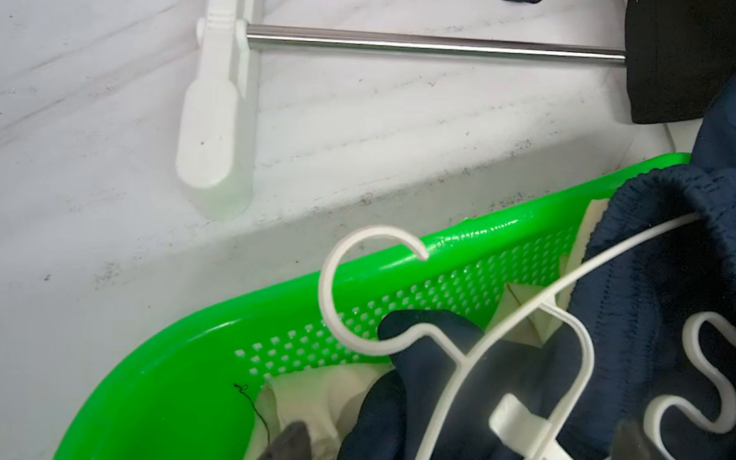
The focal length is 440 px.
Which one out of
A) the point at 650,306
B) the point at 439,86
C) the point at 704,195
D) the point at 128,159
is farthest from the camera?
the point at 439,86

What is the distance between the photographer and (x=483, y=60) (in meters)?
0.37

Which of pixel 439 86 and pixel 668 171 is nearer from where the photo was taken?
pixel 668 171

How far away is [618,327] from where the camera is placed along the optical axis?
175 mm

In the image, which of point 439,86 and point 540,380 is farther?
point 439,86

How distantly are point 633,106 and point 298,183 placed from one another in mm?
283

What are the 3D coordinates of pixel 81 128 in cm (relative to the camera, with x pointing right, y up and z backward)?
(-18.2, 6.4, -33.5)

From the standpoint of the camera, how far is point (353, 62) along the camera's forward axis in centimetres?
36.2

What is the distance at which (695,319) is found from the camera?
16.6cm

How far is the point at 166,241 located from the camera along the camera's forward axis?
1.013ft

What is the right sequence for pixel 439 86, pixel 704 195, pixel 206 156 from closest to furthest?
pixel 704 195 → pixel 206 156 → pixel 439 86

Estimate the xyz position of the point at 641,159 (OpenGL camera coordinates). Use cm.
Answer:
(23.7, 5.7, -34.0)

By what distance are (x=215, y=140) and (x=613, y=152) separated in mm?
303

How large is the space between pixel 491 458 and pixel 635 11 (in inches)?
13.31

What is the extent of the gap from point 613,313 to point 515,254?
0.06 metres

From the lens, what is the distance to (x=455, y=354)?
0.18m

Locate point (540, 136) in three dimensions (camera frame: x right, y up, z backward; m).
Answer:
(0.145, 0.073, -0.345)

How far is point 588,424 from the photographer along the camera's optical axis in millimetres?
161

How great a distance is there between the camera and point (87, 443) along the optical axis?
0.608 feet

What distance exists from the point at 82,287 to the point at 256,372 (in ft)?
0.45

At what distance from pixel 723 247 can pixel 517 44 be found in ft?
0.79

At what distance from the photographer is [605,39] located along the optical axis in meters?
0.39

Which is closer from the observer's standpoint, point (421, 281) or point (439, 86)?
point (421, 281)
